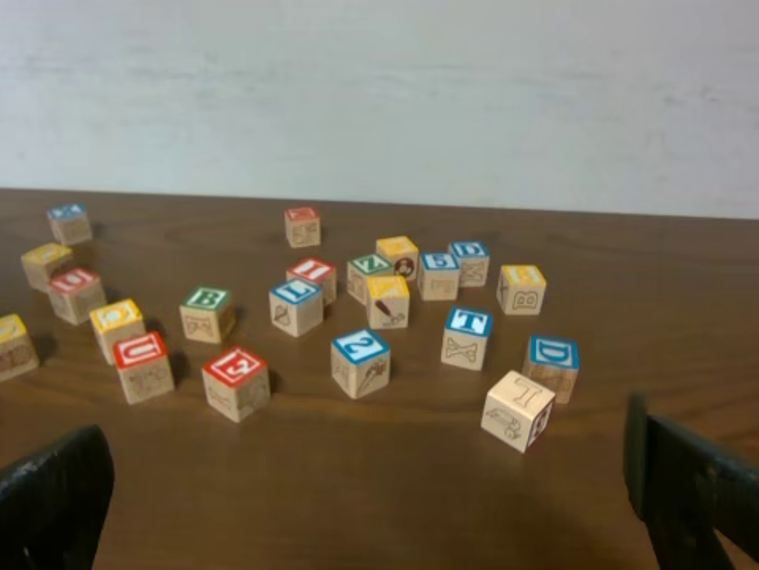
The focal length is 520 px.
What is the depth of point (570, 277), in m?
0.480
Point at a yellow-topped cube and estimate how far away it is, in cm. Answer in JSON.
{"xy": [119, 325], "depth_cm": 35.3}
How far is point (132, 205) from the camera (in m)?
0.600
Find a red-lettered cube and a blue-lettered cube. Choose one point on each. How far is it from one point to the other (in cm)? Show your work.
Red-lettered cube: at (234, 374), depth ≈ 31.3 cm
Blue-lettered cube: at (361, 353), depth ≈ 33.1 cm
Difference across the image ≈ 7.8 cm
Depth difference = 33.1 - 31.3 = 1.8 cm
Straight-line distance = √(difference across the image² + depth difference²) = √(7.8² + 1.8²) = 8.0 cm
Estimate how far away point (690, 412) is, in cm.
33.6
